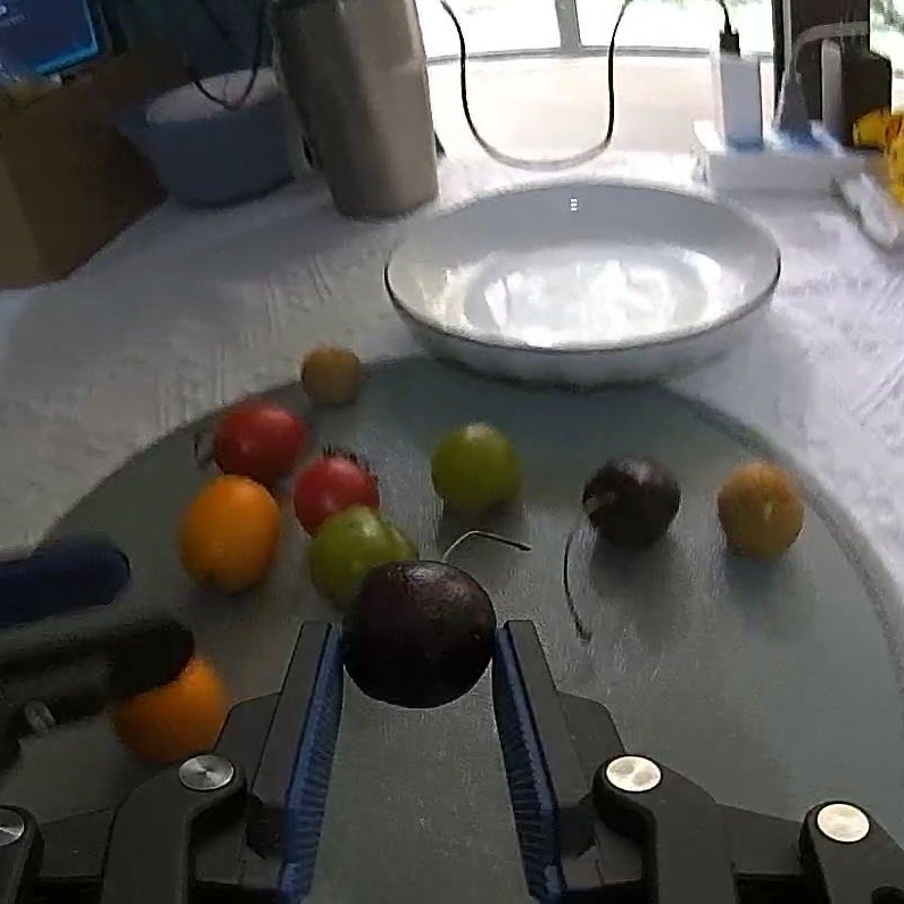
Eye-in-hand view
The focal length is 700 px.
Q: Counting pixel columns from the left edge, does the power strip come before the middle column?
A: no
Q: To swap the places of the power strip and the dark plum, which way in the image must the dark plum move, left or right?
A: right
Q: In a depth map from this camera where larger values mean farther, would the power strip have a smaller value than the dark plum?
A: no
